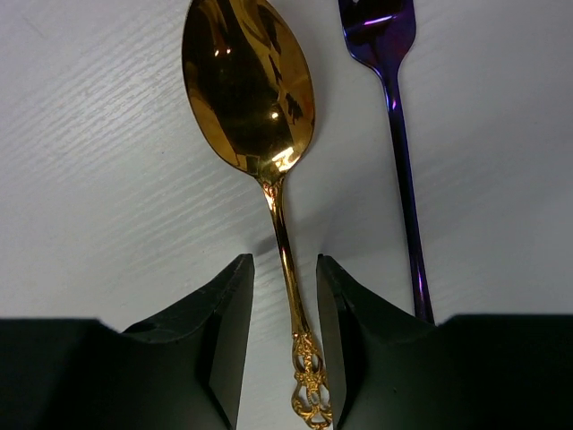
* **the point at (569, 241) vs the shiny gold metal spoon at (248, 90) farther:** the point at (569, 241)
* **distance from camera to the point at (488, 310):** 16 cm
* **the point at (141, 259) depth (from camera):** 16 cm
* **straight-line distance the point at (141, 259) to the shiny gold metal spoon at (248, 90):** 9 cm
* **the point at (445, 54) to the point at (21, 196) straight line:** 18 cm
